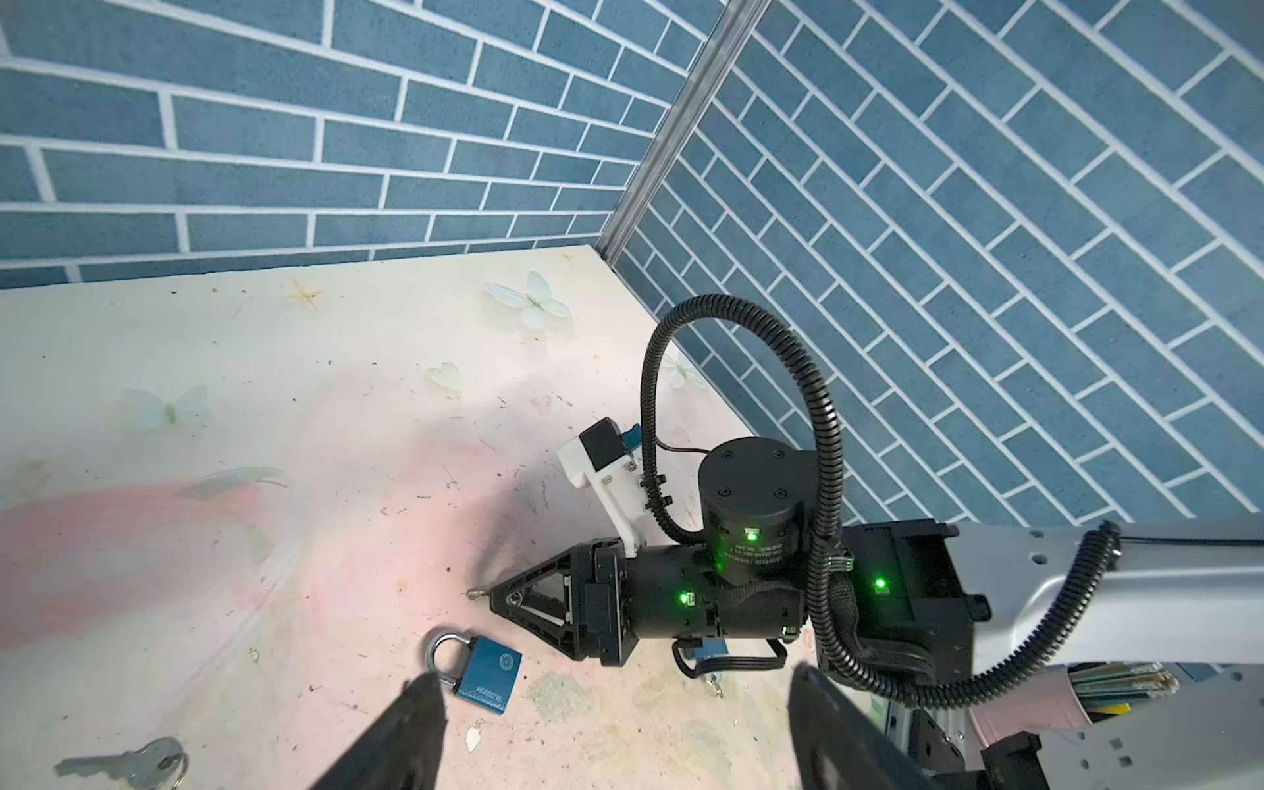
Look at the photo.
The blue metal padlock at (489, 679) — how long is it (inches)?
about 2.5 in
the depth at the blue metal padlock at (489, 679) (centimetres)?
about 29.7 cm
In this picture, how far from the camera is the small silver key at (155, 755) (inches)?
about 8.5 in
